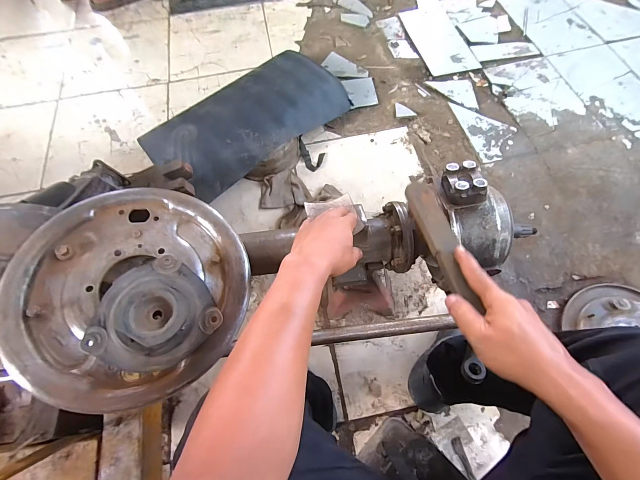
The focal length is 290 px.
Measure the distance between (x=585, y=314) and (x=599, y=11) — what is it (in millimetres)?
1177

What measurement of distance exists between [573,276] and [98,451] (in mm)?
1107

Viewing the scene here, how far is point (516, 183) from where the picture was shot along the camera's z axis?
33.88 inches

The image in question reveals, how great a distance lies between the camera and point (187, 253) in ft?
1.444

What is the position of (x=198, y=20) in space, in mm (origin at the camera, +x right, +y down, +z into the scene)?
(-465, -840, 1114)

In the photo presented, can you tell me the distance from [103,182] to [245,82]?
0.511 m

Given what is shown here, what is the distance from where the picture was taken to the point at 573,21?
3.569 feet

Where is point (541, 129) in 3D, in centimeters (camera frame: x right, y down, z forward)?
(70.5, -35.1, 92.9)

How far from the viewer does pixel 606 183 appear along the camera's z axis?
0.850m

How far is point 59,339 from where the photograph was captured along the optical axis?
0.366 metres

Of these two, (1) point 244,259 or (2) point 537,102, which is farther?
(2) point 537,102

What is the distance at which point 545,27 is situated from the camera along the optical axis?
1084mm

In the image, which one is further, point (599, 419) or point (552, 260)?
point (552, 260)

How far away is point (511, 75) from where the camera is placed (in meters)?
1.020

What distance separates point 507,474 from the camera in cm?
34.8

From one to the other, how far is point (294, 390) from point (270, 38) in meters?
1.239

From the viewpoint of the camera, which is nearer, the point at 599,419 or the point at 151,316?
the point at 599,419

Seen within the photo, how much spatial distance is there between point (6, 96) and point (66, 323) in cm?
106.3

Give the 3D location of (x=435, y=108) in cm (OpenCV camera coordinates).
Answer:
(39.0, -44.4, 98.5)

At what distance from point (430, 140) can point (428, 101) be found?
0.527 feet

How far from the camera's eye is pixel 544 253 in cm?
77.9

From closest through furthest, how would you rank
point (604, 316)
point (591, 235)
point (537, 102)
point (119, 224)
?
point (119, 224), point (604, 316), point (591, 235), point (537, 102)

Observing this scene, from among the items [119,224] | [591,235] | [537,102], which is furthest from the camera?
[537,102]
